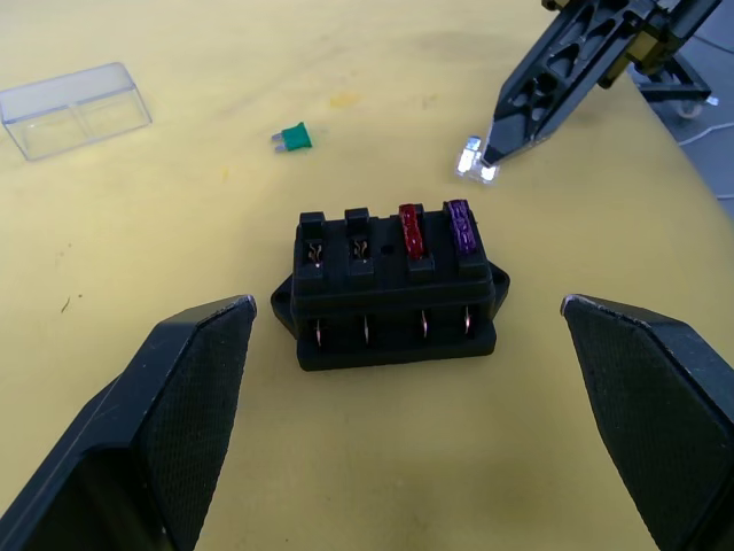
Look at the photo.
### How far is the spot at pixel (24, 183) from me, looking through this camera? I need it in inches.
approx. 8.3 inches

### Please report the distance between the lens and the spot at pixel (155, 522). I need it in inches.
approx. 2.5 inches

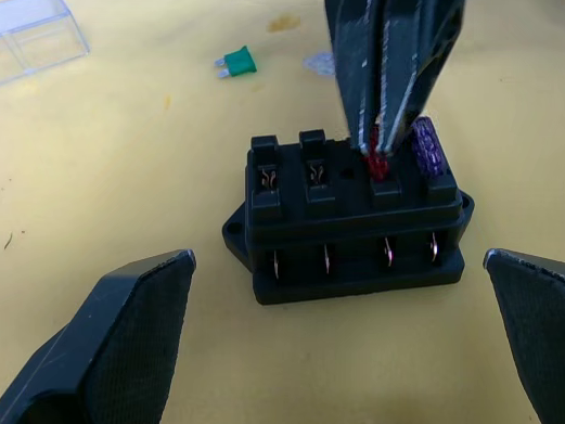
### How far is the red fuse at (374, 168) from me, looking through this camera? I need it in inches.
approx. 4.6 inches

### Please report the distance between the lens and the spot at pixel (279, 7). I need it in inches.
approx. 9.5 inches

